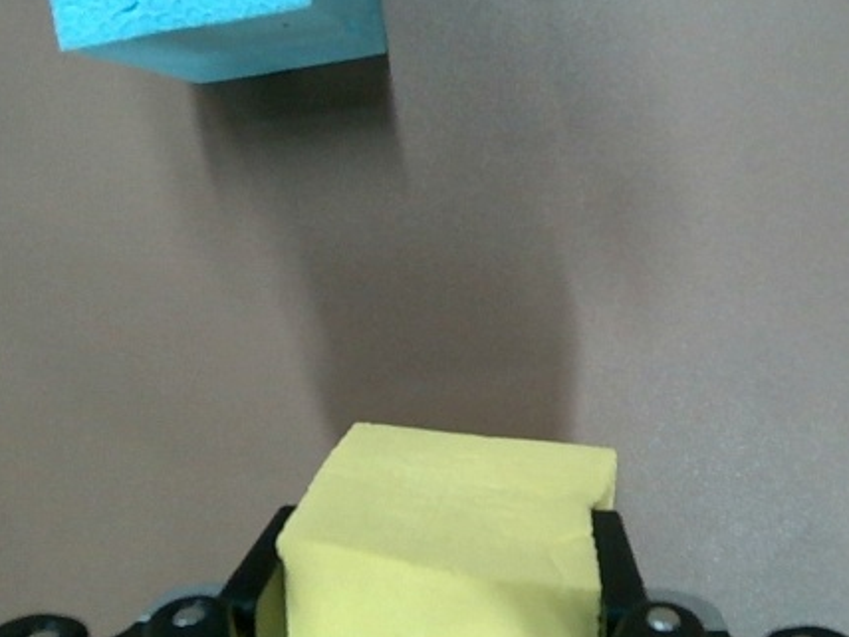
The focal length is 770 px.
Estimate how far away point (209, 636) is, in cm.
11.1
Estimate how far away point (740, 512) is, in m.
0.22
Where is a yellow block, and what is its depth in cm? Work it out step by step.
Pixel: (439, 552)
Edge pixels: (288, 584), (598, 615)
Apparent span = sqrt((598 - 288)^2 + (615 - 584)^2) = 312 px
Actual span: about 5.2 cm
Distance from the camera = focal length * actual span / apparent span = 770 * 5.2 / 312 = 12.8 cm
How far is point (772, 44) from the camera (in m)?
0.20
